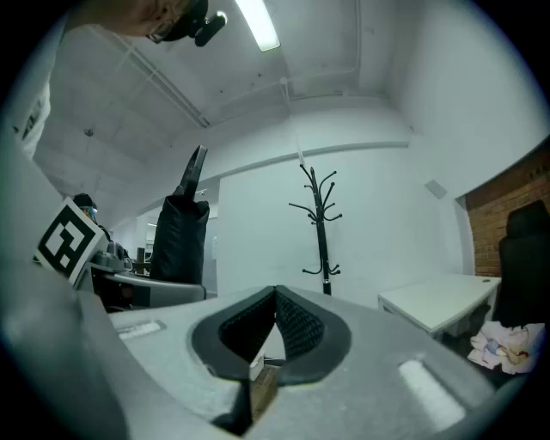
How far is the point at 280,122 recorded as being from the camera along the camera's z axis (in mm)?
1606

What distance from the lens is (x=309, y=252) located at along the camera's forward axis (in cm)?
113.1

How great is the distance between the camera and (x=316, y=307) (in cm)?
7.1

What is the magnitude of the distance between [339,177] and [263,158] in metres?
0.91

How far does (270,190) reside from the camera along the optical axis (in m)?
1.41

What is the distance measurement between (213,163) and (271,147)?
94.4cm

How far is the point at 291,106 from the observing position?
1.63 meters

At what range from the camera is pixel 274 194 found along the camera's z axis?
138.3cm

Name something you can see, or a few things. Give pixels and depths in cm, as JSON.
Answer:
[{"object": "umbrella", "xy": [180, 231], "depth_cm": 13.9}, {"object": "coat rack", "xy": [321, 231], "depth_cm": 85.0}]

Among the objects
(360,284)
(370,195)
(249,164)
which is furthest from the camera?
(249,164)

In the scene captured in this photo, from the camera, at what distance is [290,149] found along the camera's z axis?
142.4 cm

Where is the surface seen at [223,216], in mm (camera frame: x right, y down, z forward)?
(-653, -32, 1539)

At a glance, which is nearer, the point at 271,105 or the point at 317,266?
the point at 317,266

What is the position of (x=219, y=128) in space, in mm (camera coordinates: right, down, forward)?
(-1044, -1678, 2020)

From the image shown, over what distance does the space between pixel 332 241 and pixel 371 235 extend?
36.9 cm

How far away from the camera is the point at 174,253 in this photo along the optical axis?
5.04 inches

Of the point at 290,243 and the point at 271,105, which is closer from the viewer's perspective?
the point at 290,243

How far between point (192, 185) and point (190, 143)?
10.200 ft
